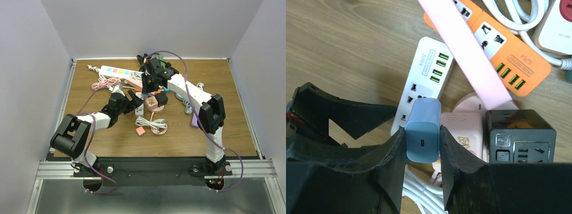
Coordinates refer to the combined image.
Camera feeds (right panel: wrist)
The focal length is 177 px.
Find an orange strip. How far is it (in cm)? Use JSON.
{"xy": [500, 45], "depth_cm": 19.8}
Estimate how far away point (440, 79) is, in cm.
22.9
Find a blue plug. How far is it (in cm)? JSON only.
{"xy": [423, 130], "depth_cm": 13.3}
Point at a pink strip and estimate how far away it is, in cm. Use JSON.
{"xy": [464, 49], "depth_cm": 16.8}
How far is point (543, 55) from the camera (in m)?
0.201
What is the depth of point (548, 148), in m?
0.162
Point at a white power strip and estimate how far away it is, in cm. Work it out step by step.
Location: (427, 75)
Edge pixels: (405, 84), (440, 94)
Span in pixels = √((440 − 405)² + (94 − 84)²) = 36 px
Real span ≈ 4.9 cm
Depth = focal length × real span / span in pixels = 177 × 4.9 / 36 = 24.1 cm
